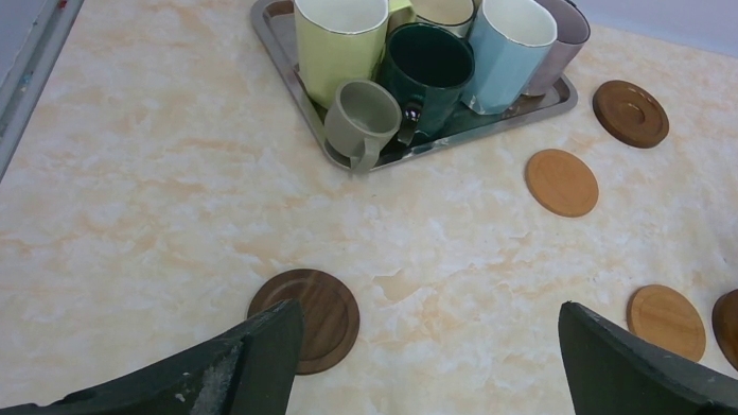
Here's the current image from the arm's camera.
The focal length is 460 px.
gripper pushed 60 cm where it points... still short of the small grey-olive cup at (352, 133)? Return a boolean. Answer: false
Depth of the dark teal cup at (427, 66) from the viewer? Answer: 47.8 cm
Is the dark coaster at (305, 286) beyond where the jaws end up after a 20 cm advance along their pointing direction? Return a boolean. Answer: false
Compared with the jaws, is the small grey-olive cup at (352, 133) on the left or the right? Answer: left
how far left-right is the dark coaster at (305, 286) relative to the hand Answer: 10.3 cm to the left
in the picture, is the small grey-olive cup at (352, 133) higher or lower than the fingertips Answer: higher
